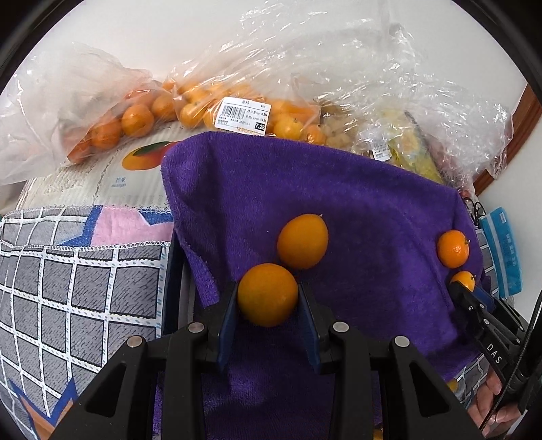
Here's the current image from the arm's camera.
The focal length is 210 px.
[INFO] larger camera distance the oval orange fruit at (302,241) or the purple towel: the purple towel
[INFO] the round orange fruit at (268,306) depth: 9.7 cm
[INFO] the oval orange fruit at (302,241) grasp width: 3.3 cm
